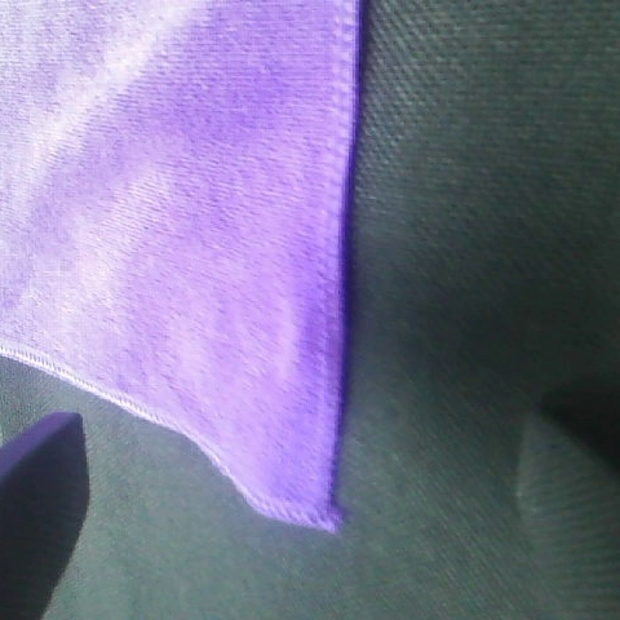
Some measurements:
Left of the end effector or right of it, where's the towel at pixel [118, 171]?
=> Left
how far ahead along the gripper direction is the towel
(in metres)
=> About 0.065 meters
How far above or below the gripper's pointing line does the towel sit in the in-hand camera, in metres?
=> Up 0.041 meters
